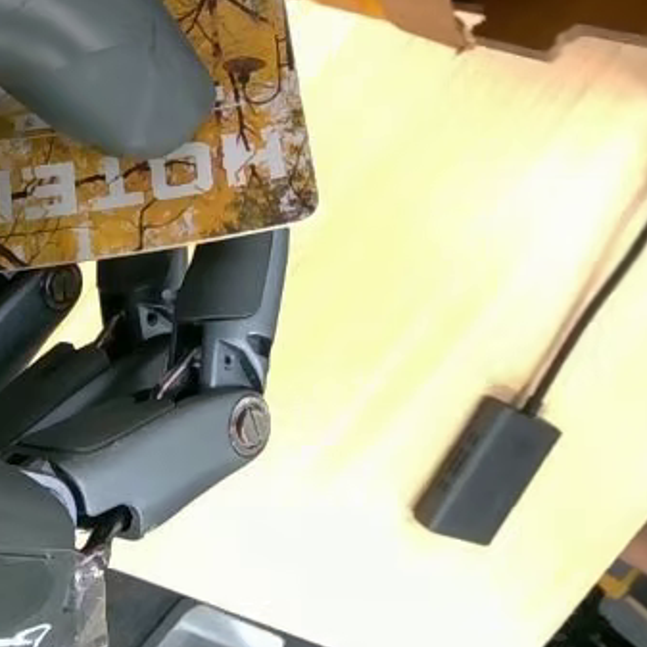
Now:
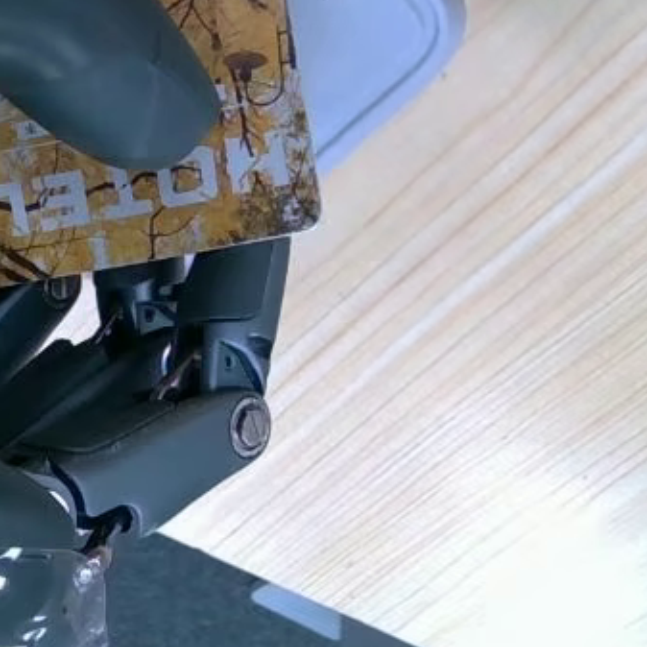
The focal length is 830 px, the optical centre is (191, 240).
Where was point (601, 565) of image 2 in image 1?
[340, 492]
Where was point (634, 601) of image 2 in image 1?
[373, 522]
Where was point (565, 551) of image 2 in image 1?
[310, 484]
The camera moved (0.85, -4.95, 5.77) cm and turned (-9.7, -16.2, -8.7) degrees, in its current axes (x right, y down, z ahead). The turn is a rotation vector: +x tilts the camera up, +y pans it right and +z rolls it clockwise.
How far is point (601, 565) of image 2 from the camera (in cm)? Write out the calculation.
In image 1: (340, 492)
Lens distortion: small
Without the rotation = (340, 492) rotated by (9.7, 16.2, 8.7) degrees = (557, 398)
Shift in y = 398 - 565 = -167 px
Pixels from centre = 398 - 240 = 158 px
Depth = (focal length · move down - pixels from centre · move ahead) / shift = (830 · (-4.95) - 158 · 5.77) / (-167) = (-4108.5 - 911.66) / (-167) = -5020.16 / (-167) = 30.1 cm
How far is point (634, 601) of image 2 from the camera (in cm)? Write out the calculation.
In image 1: (373, 522)
Lens distortion: small
Without the rotation = (373, 522) rotated by (9.7, 16.2, 8.7) degrees = (588, 436)
Shift in y = 436 - 601 = -165 px
Pixels from centre = 436 - 240 = 196 px
Depth = (focal length · move down - pixels from centre · move ahead) / shift = (830 · (-4.95) - 196 · 5.77) / (-165) = (-4108.5 - 1130.92) / (-165) = -5239.42 / (-165) = 31.8 cm
